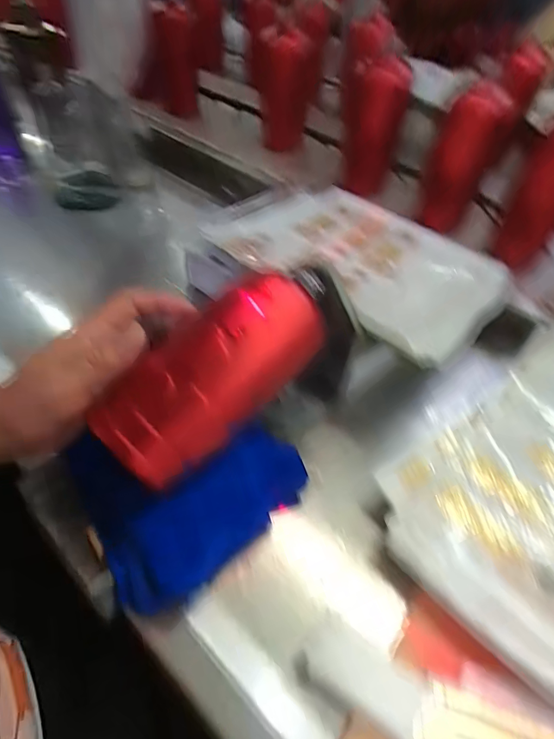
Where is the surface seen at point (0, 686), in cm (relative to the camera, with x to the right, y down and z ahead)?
(-14.8, 16.9, 22.1)

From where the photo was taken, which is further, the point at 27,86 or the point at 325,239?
the point at 27,86

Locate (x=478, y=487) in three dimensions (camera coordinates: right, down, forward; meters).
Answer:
(0.158, 0.092, 0.325)

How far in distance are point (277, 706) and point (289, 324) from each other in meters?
0.231

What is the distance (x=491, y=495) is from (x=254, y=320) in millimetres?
230

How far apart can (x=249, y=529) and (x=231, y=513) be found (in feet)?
0.067

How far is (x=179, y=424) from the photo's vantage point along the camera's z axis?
0.823 ft

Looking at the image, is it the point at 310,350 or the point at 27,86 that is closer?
the point at 310,350

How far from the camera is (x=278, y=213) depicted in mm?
542

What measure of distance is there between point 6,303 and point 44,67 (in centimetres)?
53.4

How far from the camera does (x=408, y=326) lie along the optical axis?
43.1cm

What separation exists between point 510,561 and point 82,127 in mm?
807

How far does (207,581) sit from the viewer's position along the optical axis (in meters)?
0.278

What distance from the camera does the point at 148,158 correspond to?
2.417 feet

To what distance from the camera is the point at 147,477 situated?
25.0 cm

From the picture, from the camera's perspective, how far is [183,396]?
0.251m

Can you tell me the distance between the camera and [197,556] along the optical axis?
275 mm

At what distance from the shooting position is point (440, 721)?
0.762ft

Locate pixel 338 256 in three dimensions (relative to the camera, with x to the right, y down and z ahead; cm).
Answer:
(7.1, -12.9, 47.4)

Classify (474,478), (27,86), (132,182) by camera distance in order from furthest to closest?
(27,86)
(132,182)
(474,478)

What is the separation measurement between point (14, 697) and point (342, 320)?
0.321 m

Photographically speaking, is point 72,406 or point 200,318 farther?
point 200,318

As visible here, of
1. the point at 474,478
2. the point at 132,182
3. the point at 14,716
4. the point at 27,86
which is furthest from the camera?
the point at 27,86
